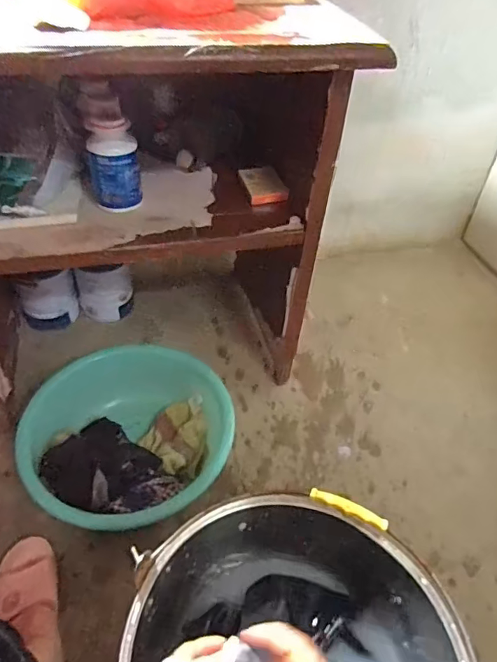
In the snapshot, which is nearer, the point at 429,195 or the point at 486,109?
the point at 486,109

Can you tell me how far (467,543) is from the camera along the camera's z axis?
811 mm

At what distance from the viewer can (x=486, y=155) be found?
1.272 m

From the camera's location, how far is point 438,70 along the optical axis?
1047 millimetres

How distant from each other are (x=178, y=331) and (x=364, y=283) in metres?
0.522

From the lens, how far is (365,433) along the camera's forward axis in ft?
3.181

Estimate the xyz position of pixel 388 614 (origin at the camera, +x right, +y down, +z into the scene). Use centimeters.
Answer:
(16.9, 34.1, 57.8)

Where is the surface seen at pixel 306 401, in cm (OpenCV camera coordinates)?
(12.3, 15.0, 102.2)

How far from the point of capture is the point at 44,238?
714mm

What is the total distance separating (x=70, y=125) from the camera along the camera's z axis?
2.487ft

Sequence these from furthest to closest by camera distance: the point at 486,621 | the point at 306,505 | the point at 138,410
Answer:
the point at 138,410 → the point at 486,621 → the point at 306,505

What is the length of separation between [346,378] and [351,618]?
549 mm

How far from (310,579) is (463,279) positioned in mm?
1002

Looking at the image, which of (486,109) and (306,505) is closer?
(306,505)

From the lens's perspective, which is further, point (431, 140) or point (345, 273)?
point (345, 273)

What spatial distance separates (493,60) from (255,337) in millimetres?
825

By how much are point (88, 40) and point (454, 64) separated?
866 millimetres

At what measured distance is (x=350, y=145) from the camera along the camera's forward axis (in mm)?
1136

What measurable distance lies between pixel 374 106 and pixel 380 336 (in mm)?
527

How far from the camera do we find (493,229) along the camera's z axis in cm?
134.0

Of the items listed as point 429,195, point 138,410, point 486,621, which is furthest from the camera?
point 429,195

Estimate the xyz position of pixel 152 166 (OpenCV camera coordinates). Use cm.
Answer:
(-17.4, -30.0, 87.4)

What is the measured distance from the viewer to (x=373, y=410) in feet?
3.308
